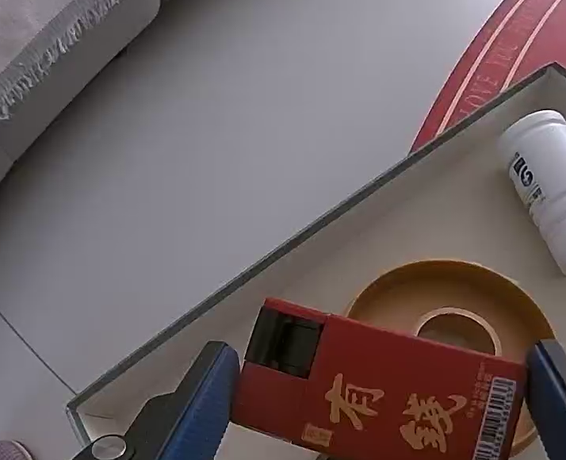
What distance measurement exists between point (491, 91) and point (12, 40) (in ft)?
2.021

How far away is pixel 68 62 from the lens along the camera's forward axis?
0.681m

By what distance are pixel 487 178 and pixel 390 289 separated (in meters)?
0.089

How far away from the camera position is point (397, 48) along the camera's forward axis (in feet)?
2.917

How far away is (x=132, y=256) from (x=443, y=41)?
2.320 feet

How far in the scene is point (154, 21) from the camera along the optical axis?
1.041m

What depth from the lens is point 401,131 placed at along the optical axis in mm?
797

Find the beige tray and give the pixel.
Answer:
[448,128]

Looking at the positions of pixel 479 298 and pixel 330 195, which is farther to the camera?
pixel 330 195

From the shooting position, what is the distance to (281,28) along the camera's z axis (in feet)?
3.150

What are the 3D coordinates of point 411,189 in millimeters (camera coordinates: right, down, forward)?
(59, -19, 220)

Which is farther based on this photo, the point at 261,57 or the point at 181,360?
the point at 261,57

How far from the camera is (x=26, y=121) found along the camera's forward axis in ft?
2.228

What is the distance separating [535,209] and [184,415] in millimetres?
168

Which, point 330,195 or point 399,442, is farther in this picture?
point 330,195

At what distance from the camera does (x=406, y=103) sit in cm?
82.3

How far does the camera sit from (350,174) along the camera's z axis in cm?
77.2

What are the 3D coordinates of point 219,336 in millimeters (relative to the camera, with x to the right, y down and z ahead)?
(-28, 45, 207)
